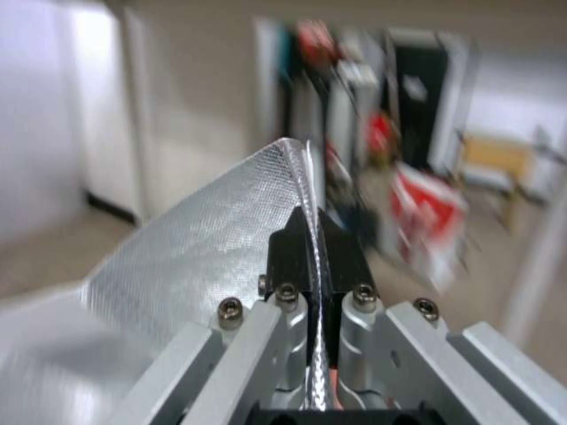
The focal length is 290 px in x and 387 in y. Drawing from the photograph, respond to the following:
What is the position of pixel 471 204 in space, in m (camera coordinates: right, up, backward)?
(1.350, 0.045, -2.089)

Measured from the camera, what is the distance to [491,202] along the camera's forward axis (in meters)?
2.170

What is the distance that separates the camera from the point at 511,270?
1394 mm

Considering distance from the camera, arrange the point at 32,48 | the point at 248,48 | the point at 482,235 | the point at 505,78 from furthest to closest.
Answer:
the point at 505,78 > the point at 482,235 > the point at 32,48 > the point at 248,48

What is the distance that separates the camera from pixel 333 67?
39.57 inches

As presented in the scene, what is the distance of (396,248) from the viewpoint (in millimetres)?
1284

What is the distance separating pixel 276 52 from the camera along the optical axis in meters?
1.024

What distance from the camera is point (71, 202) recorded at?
4.351 feet

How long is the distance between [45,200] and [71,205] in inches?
4.44

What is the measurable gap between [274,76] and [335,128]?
0.942 ft

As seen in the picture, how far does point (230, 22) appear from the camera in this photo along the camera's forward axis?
2.907ft

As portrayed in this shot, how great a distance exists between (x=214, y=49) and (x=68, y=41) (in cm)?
72.2

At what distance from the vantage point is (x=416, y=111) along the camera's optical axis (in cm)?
247.4

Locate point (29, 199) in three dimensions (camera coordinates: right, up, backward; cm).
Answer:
(-106.0, 4.0, -117.0)

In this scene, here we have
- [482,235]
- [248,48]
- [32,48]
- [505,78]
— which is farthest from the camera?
[505,78]

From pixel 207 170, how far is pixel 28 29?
0.766 metres

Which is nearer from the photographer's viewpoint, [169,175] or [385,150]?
[169,175]

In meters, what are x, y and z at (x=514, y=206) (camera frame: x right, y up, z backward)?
(1.438, 0.028, -1.799)

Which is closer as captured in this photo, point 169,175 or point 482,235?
point 169,175

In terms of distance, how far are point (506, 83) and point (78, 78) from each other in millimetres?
2880

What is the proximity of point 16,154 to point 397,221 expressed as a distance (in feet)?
5.106

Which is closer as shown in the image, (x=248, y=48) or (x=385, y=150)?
(x=248, y=48)

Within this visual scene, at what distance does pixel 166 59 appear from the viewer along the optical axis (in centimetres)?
101.8
